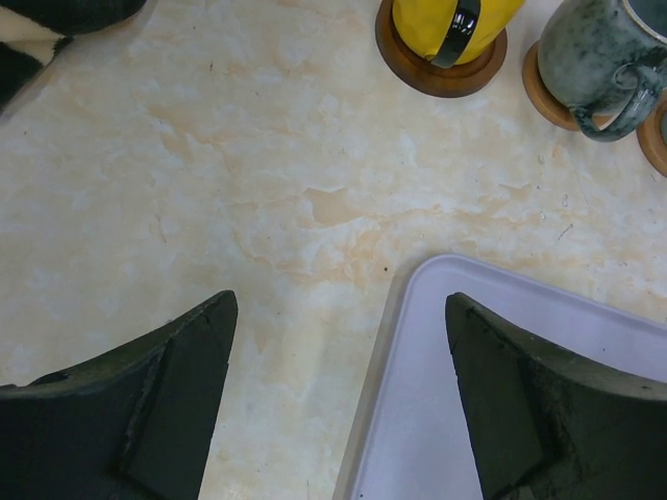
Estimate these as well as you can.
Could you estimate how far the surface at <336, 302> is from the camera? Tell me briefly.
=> The depth at the surface at <336, 302> is 27.3 centimetres.
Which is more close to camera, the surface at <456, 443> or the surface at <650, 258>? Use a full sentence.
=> Between the surface at <456, 443> and the surface at <650, 258>, the one more in the foreground is the surface at <456, 443>.
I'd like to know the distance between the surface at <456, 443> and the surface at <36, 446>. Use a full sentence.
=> The actual distance between the surface at <456, 443> and the surface at <36, 446> is close to 26.1 centimetres.
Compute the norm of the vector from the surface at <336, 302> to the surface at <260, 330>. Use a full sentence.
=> The estimated distance from the surface at <260, 330> to the surface at <336, 302> is 5.3 centimetres.
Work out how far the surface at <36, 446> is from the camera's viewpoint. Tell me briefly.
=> The surface at <36, 446> sits 5.6 centimetres from the camera.
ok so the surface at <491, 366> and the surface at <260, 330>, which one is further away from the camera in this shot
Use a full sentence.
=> Ranking the surface at <491, 366> and the surface at <260, 330> by depth, the farther comes out as the surface at <260, 330>.
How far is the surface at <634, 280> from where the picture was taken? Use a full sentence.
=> From the look of it, the surface at <634, 280> is 31.7 centimetres from the camera.
